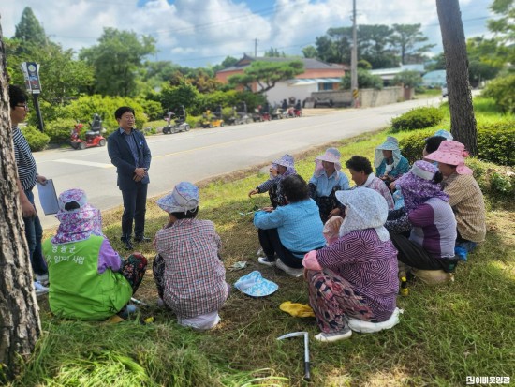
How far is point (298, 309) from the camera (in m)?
3.072
